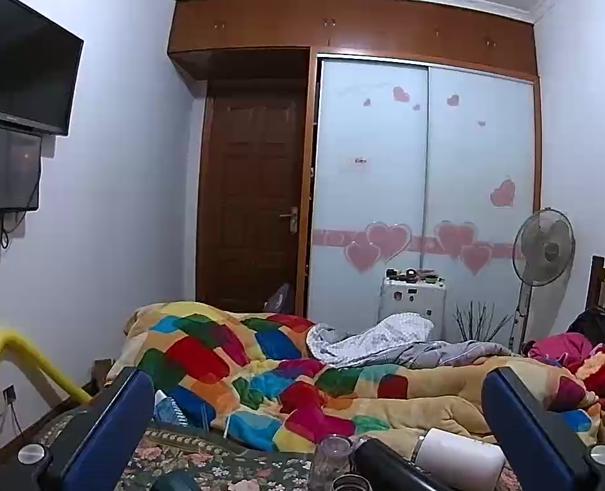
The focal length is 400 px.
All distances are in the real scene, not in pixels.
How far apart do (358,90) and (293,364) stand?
1.87 meters

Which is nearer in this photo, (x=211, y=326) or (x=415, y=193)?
(x=211, y=326)

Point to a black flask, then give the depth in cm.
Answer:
[406, 479], 46.8 cm

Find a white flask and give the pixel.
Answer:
[457, 459]

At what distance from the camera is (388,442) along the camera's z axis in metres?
0.78

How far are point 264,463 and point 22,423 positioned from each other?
1.30 metres

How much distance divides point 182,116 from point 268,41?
944mm

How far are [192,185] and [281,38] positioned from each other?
140.0 cm

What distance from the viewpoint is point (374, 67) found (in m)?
2.36

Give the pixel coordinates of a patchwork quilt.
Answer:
(291,378)

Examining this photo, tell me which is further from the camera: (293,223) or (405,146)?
(293,223)

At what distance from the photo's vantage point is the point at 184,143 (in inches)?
117.84

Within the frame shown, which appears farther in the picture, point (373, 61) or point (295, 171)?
point (295, 171)

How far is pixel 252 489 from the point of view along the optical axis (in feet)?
1.70

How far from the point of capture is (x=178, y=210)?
117.74 inches

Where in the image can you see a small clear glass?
(331,463)

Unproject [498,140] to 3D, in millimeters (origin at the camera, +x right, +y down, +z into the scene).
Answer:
(1275, -701, 2296)

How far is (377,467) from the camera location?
51.1cm

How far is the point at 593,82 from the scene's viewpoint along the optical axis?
1.55 m

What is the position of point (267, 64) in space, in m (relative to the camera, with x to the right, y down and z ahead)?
(-0.265, -1.337, 2.687)

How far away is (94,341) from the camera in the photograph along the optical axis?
182.1 cm
